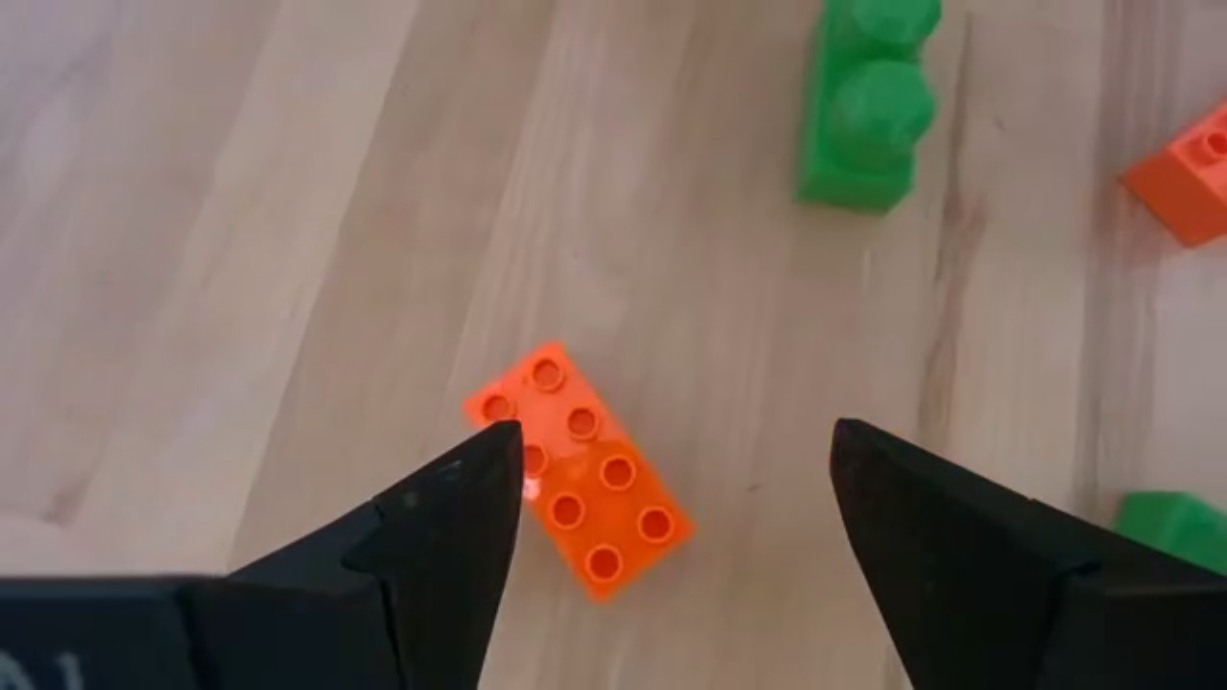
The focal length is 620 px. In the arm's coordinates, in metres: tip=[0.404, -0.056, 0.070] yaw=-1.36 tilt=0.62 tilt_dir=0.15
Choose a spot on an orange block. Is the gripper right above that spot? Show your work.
Orange block: at (578, 470)
Where the gripper would land: (650, 479)
Offset right in the image: about -0.019 m
Offset up in the image: about 0.002 m
Image right, in the arm's axes = (cos(yaw), sin(yaw)) = (cos(-1.36), sin(-1.36)) = (0.209, -0.978)
Image up, in the arm's axes = (-sin(yaw), cos(yaw)) = (0.978, 0.209)
Move = offset right * image right + offset up * image up = -0.019 * (0.209, -0.978) + 0.002 * (0.978, 0.209) = (-0.002, 0.019) m
Target = tip + move = (0.404, -0.056) + (-0.002, 0.019) = (0.402, -0.037) m
Length of the move = sqrt((-0.002)^2 + 0.019^2) = 0.019 m
Lined up (within 0.02 m)? 0.019 < 0.02, so yes
